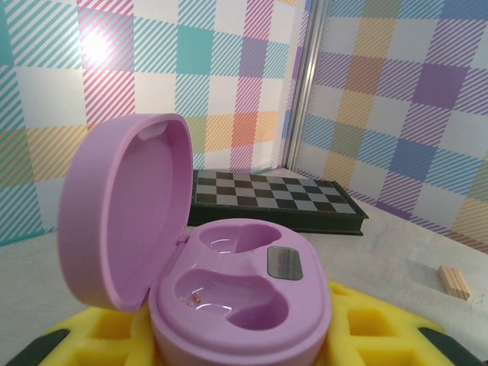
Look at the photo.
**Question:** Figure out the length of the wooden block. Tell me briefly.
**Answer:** I'd put the wooden block at 5.9 cm.

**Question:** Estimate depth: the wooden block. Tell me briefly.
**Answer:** The camera is 47.7 cm from the wooden block.

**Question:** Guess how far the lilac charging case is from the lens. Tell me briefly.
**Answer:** Its depth is about 6.7 cm.

